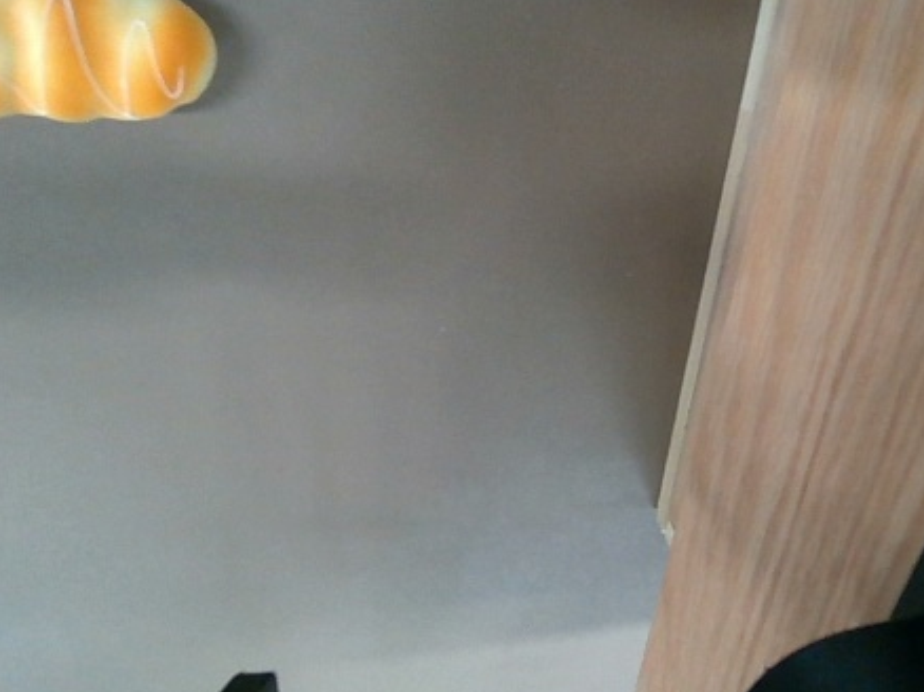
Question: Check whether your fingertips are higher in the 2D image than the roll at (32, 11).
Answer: No.

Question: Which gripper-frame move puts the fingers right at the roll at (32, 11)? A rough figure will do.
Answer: Left by 15 cm, then up by 15 cm, then forward by 10 cm.

